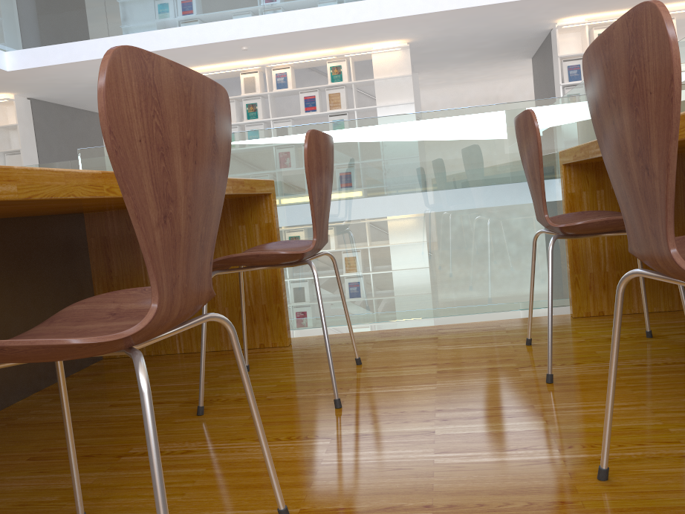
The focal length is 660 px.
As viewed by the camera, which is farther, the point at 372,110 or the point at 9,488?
the point at 372,110

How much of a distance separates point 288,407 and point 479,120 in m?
1.30

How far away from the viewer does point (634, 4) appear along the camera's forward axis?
23.9ft

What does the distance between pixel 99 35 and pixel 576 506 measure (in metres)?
7.73

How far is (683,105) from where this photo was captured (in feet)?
7.70

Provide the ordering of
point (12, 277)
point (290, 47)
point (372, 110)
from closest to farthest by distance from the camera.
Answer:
point (12, 277), point (290, 47), point (372, 110)

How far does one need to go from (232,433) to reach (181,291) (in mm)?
794

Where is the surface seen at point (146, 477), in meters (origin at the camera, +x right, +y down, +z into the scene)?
(-0.39, 0.44, 1.33)

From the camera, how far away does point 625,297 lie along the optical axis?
7.72 feet

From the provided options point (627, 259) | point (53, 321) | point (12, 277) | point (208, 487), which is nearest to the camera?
point (53, 321)

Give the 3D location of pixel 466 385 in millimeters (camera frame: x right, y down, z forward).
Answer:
(322, 334, 1713)

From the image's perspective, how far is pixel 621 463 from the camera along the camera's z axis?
1.17 metres

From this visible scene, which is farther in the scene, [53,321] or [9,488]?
[9,488]

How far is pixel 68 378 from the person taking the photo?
2246mm

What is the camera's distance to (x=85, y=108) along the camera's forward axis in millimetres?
10481

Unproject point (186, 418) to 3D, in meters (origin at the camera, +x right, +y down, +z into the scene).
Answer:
(-0.40, 0.41, 1.68)

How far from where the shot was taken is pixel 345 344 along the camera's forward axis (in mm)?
2334

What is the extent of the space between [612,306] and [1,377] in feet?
6.64

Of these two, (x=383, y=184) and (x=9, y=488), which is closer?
(x=9, y=488)

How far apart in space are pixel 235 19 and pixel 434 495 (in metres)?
6.83

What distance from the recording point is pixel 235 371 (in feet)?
6.93

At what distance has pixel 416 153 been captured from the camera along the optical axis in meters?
2.43

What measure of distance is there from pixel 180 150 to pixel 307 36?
694 cm
